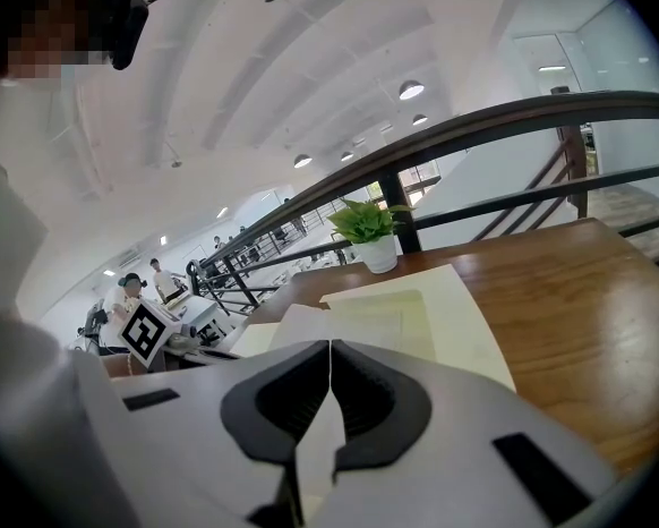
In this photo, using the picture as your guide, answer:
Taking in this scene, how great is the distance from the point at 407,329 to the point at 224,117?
14.232 feet

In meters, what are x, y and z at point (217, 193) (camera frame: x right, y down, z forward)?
(-2.607, -1.635, 3.401)

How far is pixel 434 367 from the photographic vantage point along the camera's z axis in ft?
0.215

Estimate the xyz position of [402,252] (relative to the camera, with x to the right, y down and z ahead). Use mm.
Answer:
(223, -35, 498)

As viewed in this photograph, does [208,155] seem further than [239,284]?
Yes

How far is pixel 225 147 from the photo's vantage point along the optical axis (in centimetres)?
330.2

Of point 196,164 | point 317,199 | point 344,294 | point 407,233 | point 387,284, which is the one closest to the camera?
point 387,284

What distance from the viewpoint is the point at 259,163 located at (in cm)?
404.2

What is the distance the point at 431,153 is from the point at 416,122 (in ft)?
18.480

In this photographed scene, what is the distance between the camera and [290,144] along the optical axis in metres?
4.456

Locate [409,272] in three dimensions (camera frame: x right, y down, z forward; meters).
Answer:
(0.181, 0.020, 0.368)

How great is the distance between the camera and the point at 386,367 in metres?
0.071

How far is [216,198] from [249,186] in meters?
0.912

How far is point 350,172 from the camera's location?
0.447 meters

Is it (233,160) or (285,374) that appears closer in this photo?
(285,374)

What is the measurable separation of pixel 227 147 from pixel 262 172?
1119 millimetres

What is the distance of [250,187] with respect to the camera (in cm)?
396.1

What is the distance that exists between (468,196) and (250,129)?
4476 mm

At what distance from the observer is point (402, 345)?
218 millimetres

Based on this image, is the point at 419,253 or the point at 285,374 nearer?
the point at 285,374

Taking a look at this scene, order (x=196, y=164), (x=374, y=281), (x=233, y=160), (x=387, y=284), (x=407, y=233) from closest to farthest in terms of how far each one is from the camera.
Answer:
(x=387, y=284) < (x=374, y=281) < (x=407, y=233) < (x=196, y=164) < (x=233, y=160)

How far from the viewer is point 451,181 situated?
4.812 ft

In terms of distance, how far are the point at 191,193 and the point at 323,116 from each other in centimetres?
382.3
